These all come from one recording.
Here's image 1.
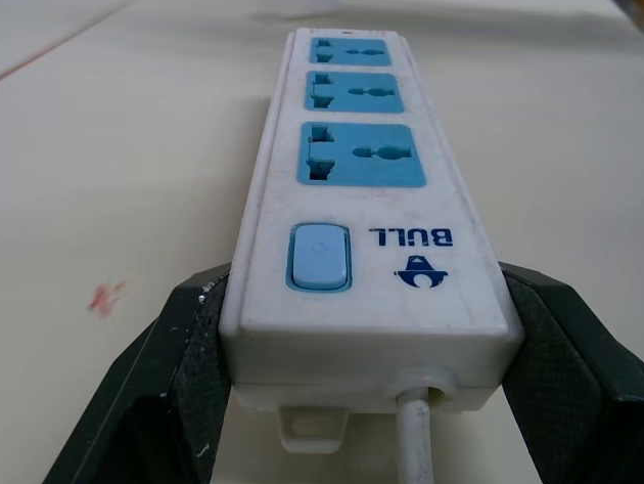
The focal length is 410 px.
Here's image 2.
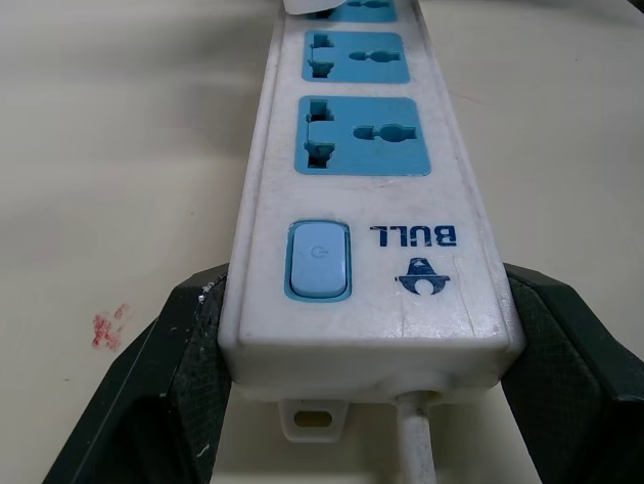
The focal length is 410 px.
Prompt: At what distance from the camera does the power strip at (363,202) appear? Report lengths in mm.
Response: 89 millimeters.

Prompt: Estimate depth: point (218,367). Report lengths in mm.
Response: 73 millimeters.

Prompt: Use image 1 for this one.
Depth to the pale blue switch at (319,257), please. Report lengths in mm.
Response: 84 millimeters.

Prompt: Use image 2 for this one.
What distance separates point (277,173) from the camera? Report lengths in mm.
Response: 94 millimeters.

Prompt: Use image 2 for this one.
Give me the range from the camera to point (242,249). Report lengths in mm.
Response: 82 millimeters.

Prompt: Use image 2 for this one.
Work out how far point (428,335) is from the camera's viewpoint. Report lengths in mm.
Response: 70 millimeters.

